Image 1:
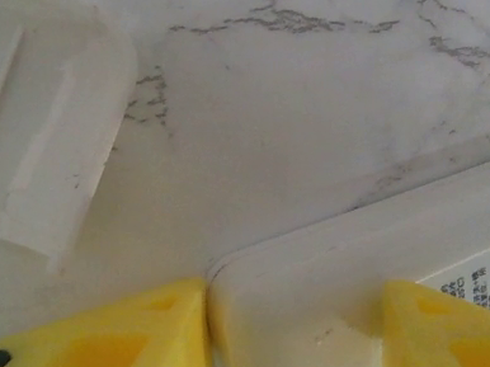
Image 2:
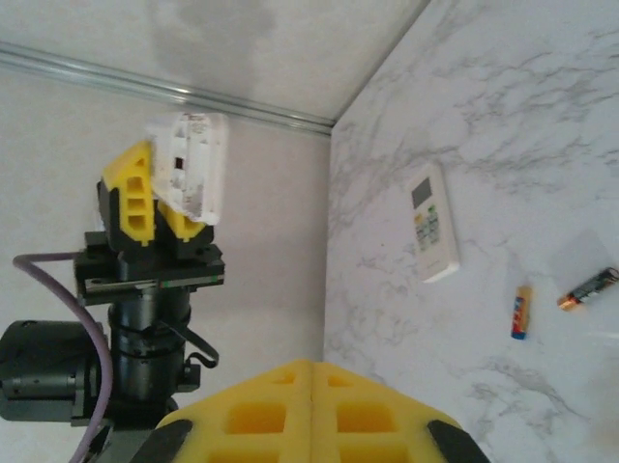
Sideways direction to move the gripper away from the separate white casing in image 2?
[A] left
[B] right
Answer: B
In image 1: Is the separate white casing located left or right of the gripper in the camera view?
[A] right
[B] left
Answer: B
